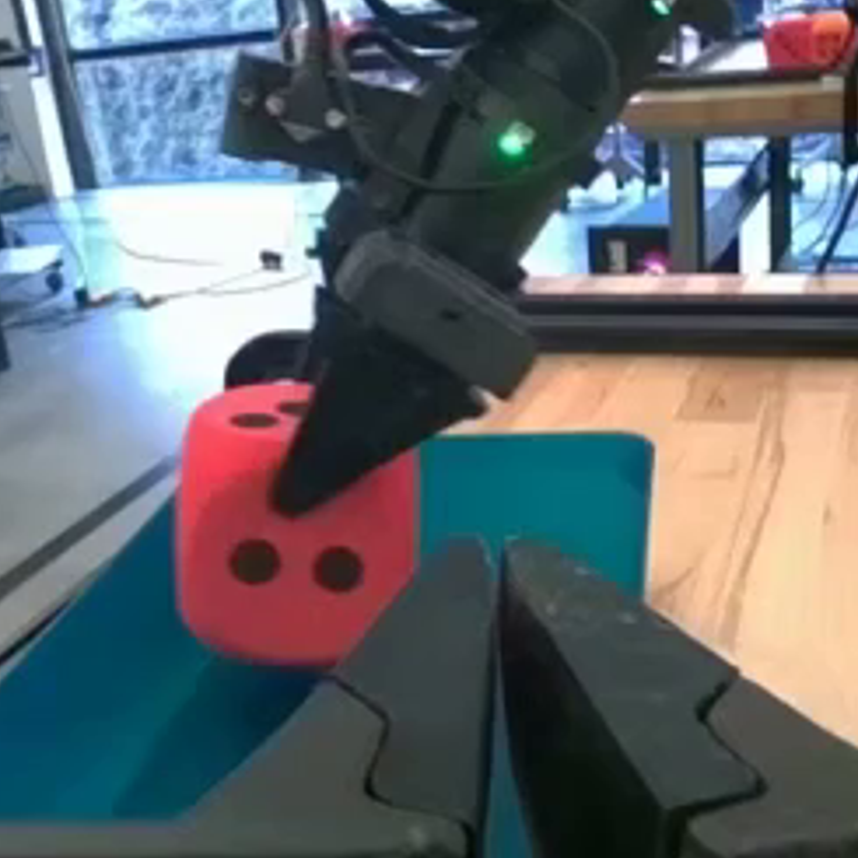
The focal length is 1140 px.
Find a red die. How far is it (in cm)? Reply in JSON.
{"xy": [288, 583], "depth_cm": 37.1}
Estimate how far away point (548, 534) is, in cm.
46.6
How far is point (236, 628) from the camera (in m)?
0.375
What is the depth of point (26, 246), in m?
5.149
